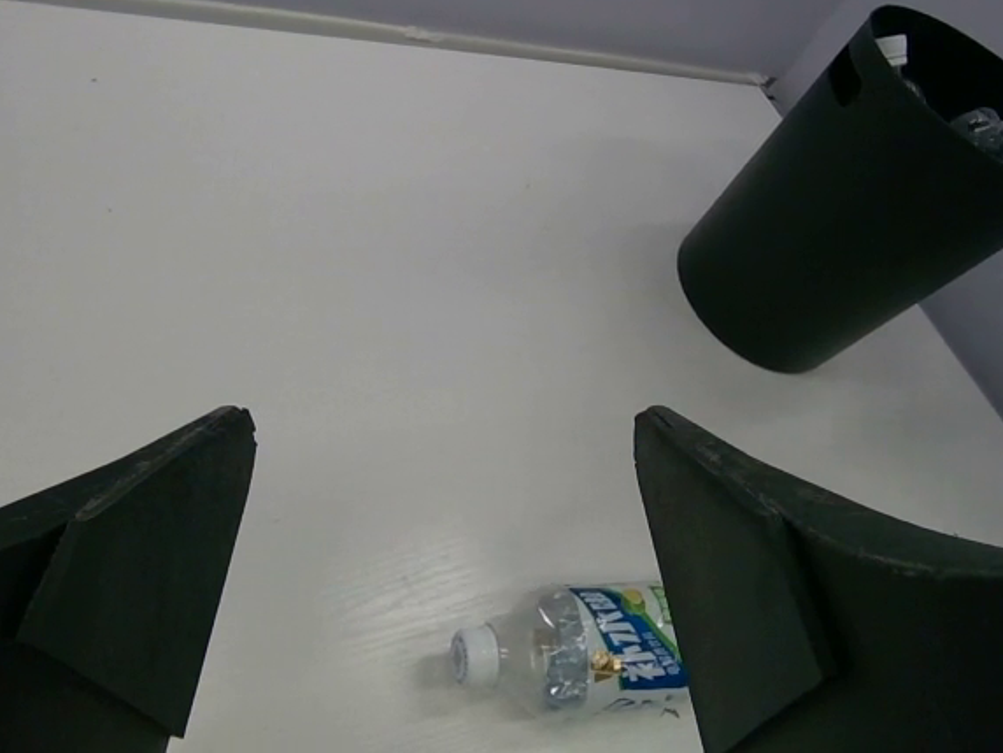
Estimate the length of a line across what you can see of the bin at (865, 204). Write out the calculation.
Physical size ~ 17.1 cm
Edge pixels: (777, 130), (954, 276)
Apparent size = sqrt((954 - 777)**2 + (276 - 130)**2) = 229 px
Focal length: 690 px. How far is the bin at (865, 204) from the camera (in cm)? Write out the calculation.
Distance from the camera = focal length * physical size / apparent size = 690 * 17.1 / 229 = 51.5 cm
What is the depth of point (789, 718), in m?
0.080
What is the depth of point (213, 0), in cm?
63.5
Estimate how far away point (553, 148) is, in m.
0.684
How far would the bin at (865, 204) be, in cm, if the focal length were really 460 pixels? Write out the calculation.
Distance from the camera = focal length * physical size / apparent size = 460 * 17.1 / 229 = 34.3 cm
